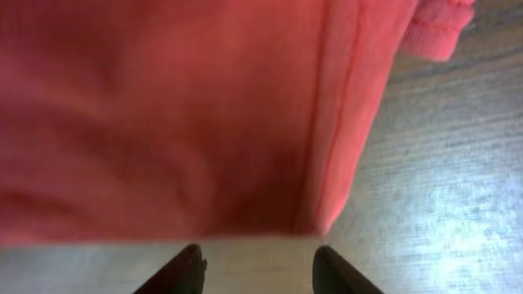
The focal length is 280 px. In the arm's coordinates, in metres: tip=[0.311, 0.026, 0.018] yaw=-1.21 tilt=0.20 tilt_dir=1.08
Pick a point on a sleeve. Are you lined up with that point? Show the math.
Sleeve: at (443, 16)
Where the gripper would land: (266, 220)
Error right in the picture ≈ 0.055 m
Error up in the picture ≈ 0.079 m
Picture right, in the arm's axes = (cos(yaw), sin(yaw)) = (cos(-1.21), sin(-1.21)) = (0.353, -0.936)
Picture up, in the arm's axes = (-sin(yaw), cos(yaw)) = (0.936, 0.353)
Move = error right × picture right + error up × picture up = 0.055 × (0.353, -0.936) + 0.079 × (0.936, 0.353) = (0.093, -0.024) m
Target = tip + move = (0.311, 0.026) + (0.093, -0.024) = (0.404, 0.002) m
Distance to move = √(0.093² + (-0.024)²) = 0.096 m
Lined up (within 0.02 m)? 0.096 ≥ 0.02, so no
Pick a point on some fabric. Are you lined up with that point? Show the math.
Fabric: at (179, 111)
Where the gripper would land: (266, 220)
Error right in the picture ≈ -0.035 m
Error up in the picture ≈ 0.045 m
Picture right, in the arm's axes = (cos(yaw), sin(yaw)) = (cos(-1.21), sin(-1.21)) = (0.353, -0.936)
Picture up, in the arm's axes = (-sin(yaw), cos(yaw)) = (0.936, 0.353)
Move = error right × picture right + error up × picture up = -0.035 × (0.353, -0.936) + 0.045 × (0.936, 0.353) = (0.030, 0.049) m
Target = tip + move = (0.311, 0.026) + (0.030, 0.049) = (0.341, 0.075) m
Distance to move = √(0.030² + 0.049²) = 0.057 m
Lined up (within 0.02 m)? 0.057 ≥ 0.02, so no
